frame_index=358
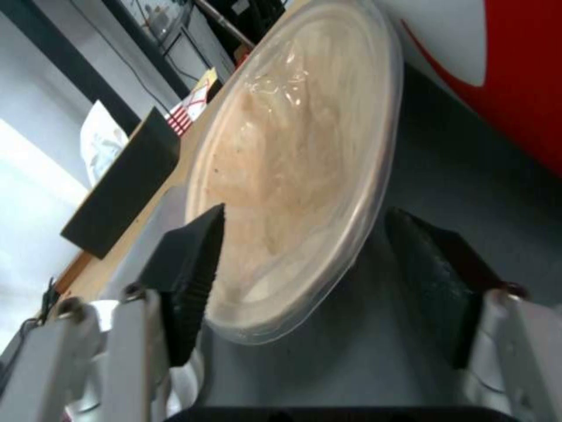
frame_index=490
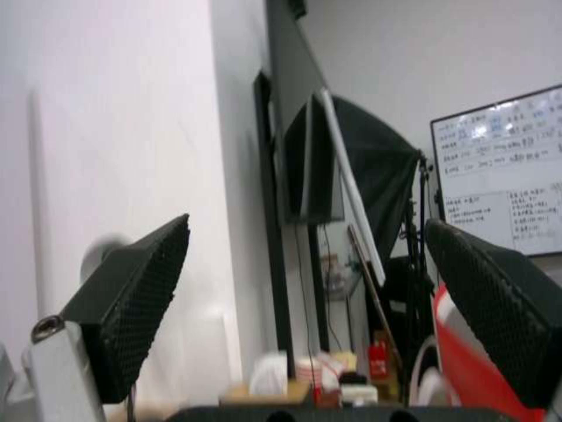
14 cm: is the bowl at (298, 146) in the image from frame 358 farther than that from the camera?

Yes

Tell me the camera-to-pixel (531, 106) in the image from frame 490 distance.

Approximately 201.0 cm

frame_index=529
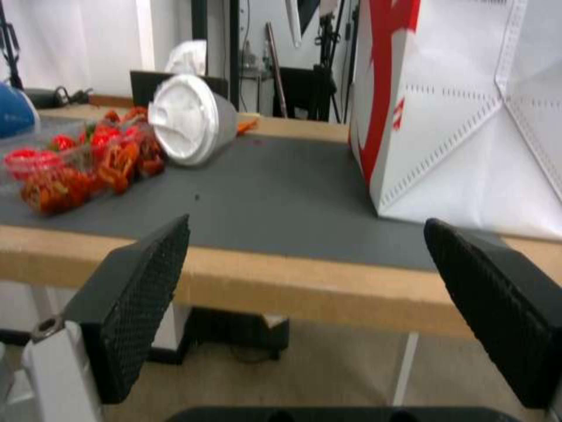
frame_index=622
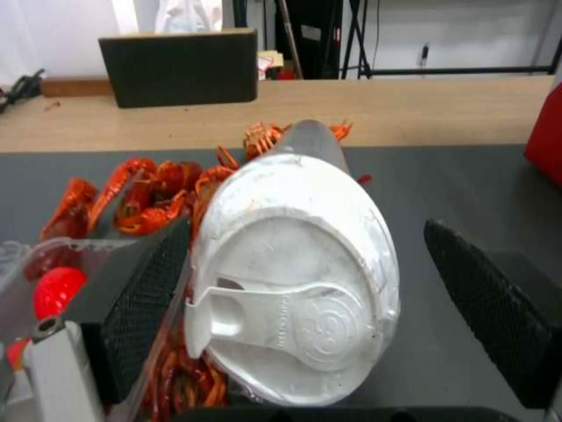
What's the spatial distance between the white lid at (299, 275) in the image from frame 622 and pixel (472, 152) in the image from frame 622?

Approximately 30.3 cm

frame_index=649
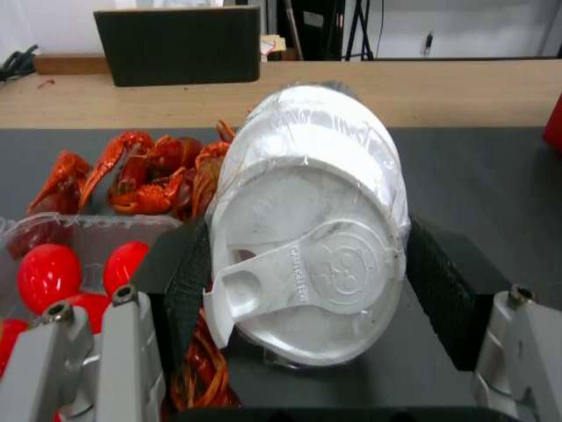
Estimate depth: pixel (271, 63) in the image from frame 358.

Approximately 25.0 cm

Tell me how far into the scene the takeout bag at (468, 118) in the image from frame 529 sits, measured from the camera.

Approximately 25.5 cm

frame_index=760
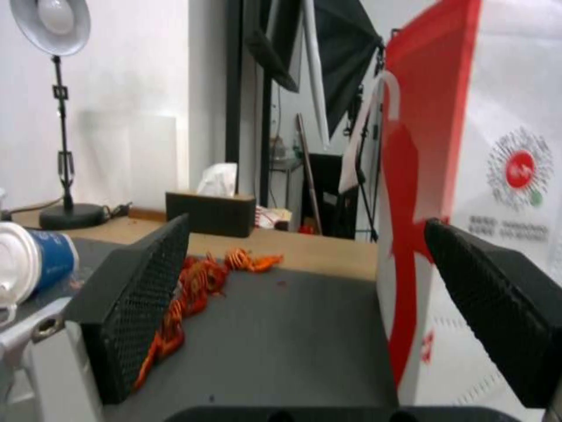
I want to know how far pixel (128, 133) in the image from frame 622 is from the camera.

Approximately 38.9 cm

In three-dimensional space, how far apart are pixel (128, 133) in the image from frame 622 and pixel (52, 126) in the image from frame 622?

Approximately 12.6 cm

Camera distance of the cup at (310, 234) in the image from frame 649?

Approximately 10.0 cm

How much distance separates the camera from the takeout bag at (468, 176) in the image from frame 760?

Approximately 21.1 cm

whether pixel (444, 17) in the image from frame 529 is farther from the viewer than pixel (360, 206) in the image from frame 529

No

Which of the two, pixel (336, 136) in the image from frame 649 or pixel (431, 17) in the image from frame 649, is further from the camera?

Pixel (431, 17) in the image from frame 649

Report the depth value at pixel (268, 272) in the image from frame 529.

Approximately 20.6 cm

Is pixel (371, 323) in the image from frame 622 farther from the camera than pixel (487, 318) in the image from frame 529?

Yes

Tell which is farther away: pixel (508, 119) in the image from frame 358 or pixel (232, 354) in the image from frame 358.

Pixel (232, 354) in the image from frame 358

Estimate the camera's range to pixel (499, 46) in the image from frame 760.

Approximately 19.6 cm

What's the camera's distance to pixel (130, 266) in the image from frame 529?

Approximately 8.4 cm

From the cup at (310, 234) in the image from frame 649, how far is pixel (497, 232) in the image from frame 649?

Approximately 17.1 cm

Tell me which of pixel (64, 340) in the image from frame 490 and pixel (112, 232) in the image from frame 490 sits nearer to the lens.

Pixel (64, 340) in the image from frame 490

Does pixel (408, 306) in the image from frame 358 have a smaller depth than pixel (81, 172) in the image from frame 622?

Yes

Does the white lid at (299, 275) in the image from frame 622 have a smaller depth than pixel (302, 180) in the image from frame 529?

Yes

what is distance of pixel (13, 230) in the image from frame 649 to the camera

Approximately 16.0 cm

